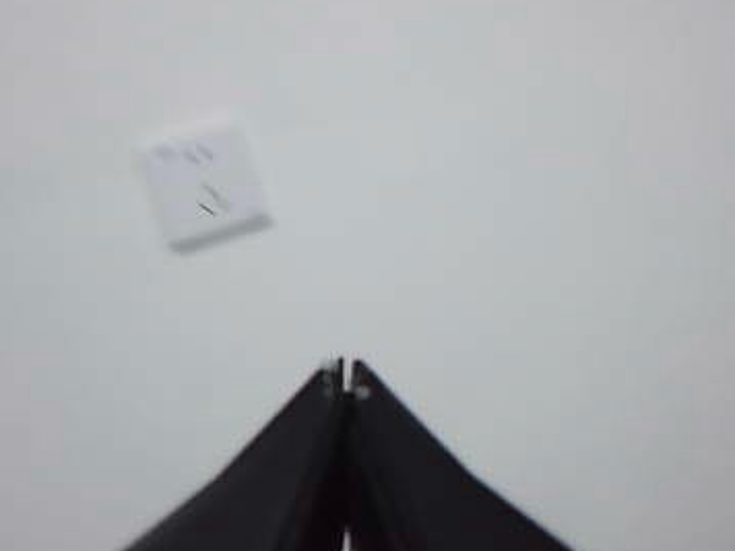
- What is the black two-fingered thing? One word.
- Gripper
- Tell me which of pixel 550,399 and pixel 44,201 is more distant from the lens. Format: JSON
- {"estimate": "pixel 550,399"}
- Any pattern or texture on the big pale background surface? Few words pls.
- No, it looks plain
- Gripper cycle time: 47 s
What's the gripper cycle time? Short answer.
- 47 seconds
- Tell me the distance from the viewpoint to pixel 325,438. I need it in inches. Format: JSON
- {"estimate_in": 4.3}
- From this vantage point, how far off is the spot at 205,184 in inches? Format: JSON
- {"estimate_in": 29.8}
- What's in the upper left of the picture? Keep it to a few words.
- A small white square object
